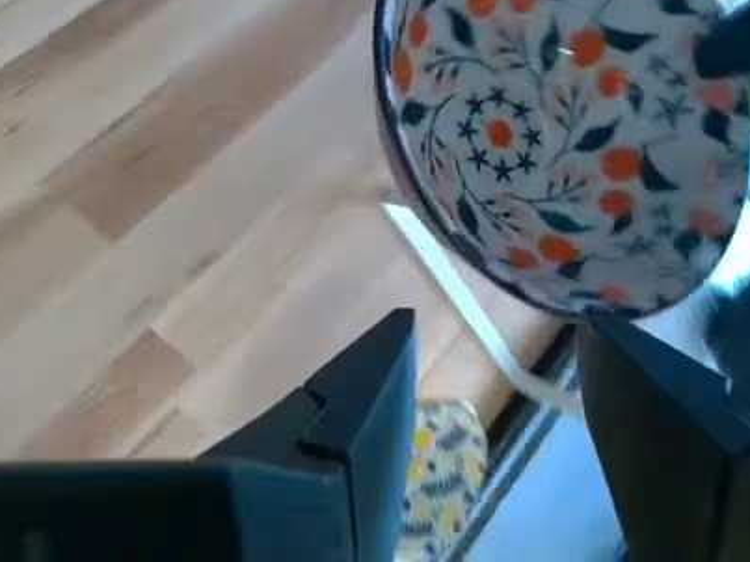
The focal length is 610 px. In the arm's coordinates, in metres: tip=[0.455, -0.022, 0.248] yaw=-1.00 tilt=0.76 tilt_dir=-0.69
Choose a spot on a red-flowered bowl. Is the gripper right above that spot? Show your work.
Red-flowered bowl: at (566, 142)
Spot straight below the gripper: (125, 210)
Gap right in the image ≈ 0.082 m
Gap up in the image ≈ 0.034 m
Image right, in the arm's axes = (cos(yaw), sin(yaw)) = (cos(-1.00), sin(-1.00)) = (0.540, -0.841)
Image up, in the arm's axes = (-sin(yaw), cos(yaw)) = (0.841, 0.540)
Move = gap right · image right + gap up · image up = 0.082 · (0.540, -0.841) + 0.034 · (0.841, 0.540) = (0.073, -0.051) m
Goal = tip + move = (0.455, -0.022) + (0.073, -0.051) = (0.528, -0.073) m
Distance to move = √(0.073² + (-0.051)²) = 0.089 m
Lined up (within 0.02 m)? 0.089 ≥ 0.02, so no
